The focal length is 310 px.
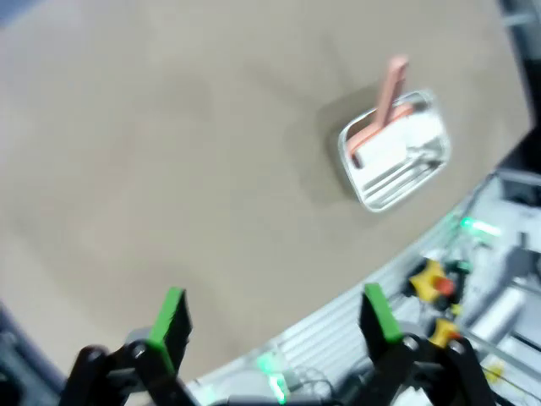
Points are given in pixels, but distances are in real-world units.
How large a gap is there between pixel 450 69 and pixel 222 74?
1.385 feet

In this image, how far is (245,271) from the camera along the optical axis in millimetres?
400

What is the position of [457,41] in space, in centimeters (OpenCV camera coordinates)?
(37.1, -32.8, 46.5)

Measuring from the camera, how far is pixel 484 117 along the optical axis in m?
0.515

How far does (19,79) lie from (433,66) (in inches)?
25.03

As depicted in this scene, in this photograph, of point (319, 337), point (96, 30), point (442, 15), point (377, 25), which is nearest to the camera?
point (96, 30)

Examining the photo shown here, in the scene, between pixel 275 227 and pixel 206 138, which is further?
pixel 275 227

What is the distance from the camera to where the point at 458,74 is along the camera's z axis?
474mm

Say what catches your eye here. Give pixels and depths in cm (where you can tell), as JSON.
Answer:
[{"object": "table", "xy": [170, 152], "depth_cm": 34.7}, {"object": "small steel pan", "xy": [395, 151], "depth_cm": 44.8}, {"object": "salmon-pink handled brush", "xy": [390, 85]}]

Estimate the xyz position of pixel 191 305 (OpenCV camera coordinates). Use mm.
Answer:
(-104, 130, 384)

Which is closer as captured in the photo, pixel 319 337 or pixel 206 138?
pixel 206 138

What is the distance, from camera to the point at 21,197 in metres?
0.292

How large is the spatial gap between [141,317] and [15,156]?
0.266 meters

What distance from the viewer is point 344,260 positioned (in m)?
0.448

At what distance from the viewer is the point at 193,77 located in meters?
0.340

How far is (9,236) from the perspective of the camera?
0.292 m

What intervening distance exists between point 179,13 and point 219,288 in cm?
35.8

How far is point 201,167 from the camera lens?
0.361 metres
